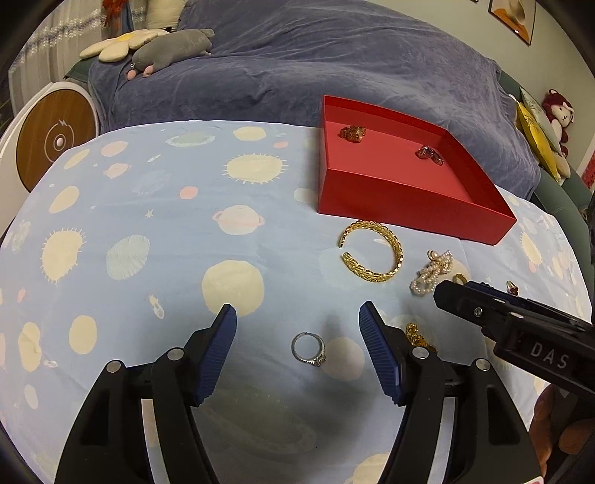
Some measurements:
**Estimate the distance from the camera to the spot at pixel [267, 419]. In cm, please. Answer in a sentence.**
Its depth is about 10.7 centimetres.

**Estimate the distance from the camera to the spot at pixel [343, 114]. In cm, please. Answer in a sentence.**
Its depth is about 33.6 centimetres.

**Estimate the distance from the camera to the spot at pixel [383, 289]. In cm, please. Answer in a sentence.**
Its depth is about 17.0 centimetres.

